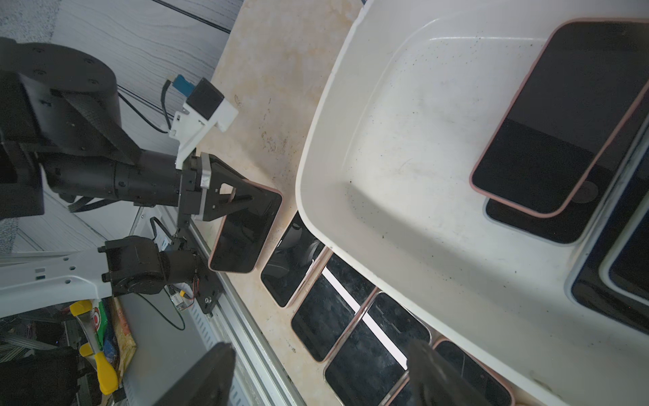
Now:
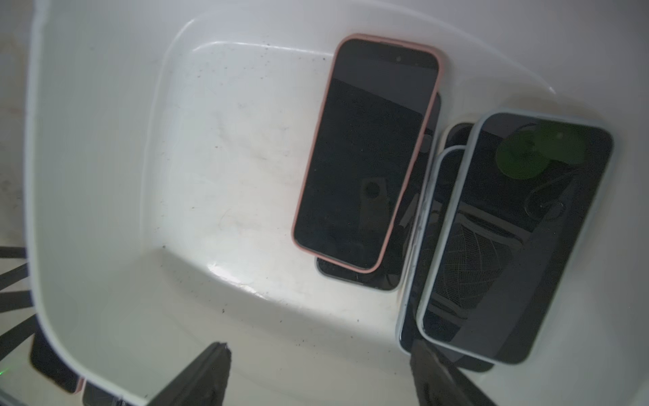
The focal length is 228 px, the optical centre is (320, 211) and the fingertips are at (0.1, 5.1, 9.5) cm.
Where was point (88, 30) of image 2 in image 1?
[377, 26]
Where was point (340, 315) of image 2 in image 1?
[496, 263]
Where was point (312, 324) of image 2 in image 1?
[464, 264]
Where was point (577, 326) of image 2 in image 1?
out of view
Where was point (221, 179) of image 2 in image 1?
[410, 136]
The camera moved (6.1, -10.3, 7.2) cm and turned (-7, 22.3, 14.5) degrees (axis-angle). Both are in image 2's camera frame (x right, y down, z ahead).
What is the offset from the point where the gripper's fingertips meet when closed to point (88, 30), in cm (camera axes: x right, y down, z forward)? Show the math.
In image 1: (377, 26)
Lens distortion: small
Without the rotation = (377, 26) rotated by (7, -22.3, -14.5) degrees = (230, -28)
Shift in x = 230 - 88 = 142 px
Pixels from centre = 230 - 320 = -90 px
Depth = (focal length * move right - pixels from centre * move ahead) / shift = (228 * 6.1 - (-90) * 7.2) / 142 = (1390.8 - (-648)) / 142 = 2038.8 / 142 = 14.4 cm
Right of the camera: about -14.7 cm
Down from the camera: about -10.7 cm
Offset = (right, down, depth) - fingertips = (-14.7, -10.7, 14.4) - (0.1, 5.1, 9.5) = (-14.8, -15.8, 4.9) cm
Between the fingers? no
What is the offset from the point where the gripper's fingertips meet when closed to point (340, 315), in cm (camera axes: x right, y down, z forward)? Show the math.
In image 1: (496, 263)
Lens distortion: small
Without the rotation = (496, 263) rotated by (7, -22.3, -14.5) degrees = (385, 201)
Shift in y = 201 - 315 = -114 px
Pixels from centre = 201 - 211 = -10 px
Depth = (focal length * move down - pixels from centre * move ahead) / shift = (228 * (-10.3) - (-10) * 7.2) / (-114) = (-2348.4 - (-72)) / (-114) = -2276.4 / (-114) = 20.0 cm
Right of the camera: about 1.8 cm
Down from the camera: about 8.5 cm
Offset = (right, down, depth) - fingertips = (1.8, 8.5, 20.0) - (0.1, 5.1, 9.5) = (1.7, 3.4, 10.5) cm
Between the fingers? no
